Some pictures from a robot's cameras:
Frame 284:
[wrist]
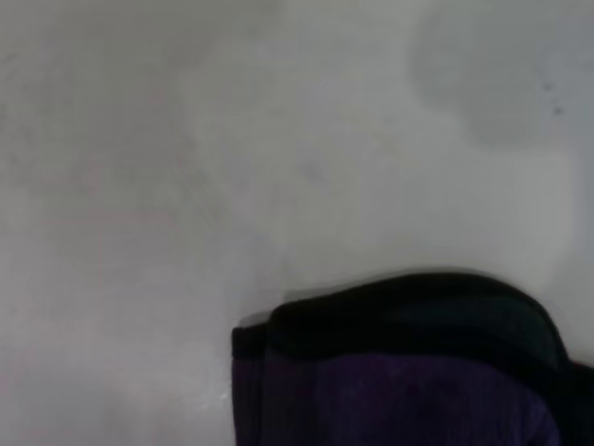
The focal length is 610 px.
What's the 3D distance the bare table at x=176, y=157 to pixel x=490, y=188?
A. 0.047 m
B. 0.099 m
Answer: B.
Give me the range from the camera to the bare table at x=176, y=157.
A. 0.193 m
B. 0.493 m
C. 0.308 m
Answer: A.
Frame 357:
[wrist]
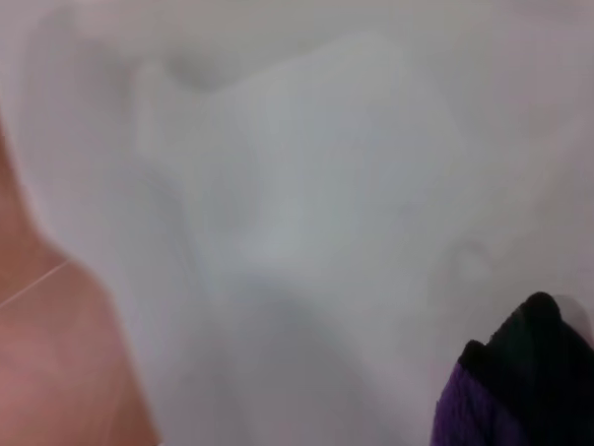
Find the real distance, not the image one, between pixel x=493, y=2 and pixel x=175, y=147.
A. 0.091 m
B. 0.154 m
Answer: B.
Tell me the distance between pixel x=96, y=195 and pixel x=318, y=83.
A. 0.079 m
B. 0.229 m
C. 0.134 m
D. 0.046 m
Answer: C.
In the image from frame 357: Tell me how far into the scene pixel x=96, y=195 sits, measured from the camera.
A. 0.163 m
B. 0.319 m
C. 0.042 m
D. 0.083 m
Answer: B.
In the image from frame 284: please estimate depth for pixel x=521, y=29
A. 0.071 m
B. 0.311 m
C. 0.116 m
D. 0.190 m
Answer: D.
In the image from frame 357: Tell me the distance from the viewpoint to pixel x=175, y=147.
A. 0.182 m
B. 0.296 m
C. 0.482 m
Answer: B.
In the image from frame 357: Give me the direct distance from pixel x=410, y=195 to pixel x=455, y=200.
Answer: 0.018 m
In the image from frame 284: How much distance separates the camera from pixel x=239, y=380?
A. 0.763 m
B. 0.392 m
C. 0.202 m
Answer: C.
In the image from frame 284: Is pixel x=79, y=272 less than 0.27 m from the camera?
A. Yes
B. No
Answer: A.
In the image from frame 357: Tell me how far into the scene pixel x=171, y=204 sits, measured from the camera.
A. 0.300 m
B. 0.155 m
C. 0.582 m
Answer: A.
